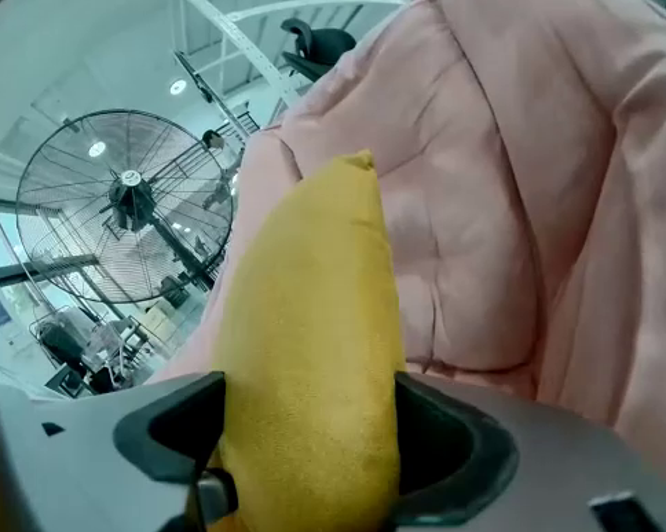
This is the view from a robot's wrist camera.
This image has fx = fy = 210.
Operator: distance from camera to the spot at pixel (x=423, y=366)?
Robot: 27.6 centimeters
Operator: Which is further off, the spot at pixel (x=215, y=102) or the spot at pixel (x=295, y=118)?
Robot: The spot at pixel (x=215, y=102)
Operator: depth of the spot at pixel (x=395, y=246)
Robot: 31.4 centimeters
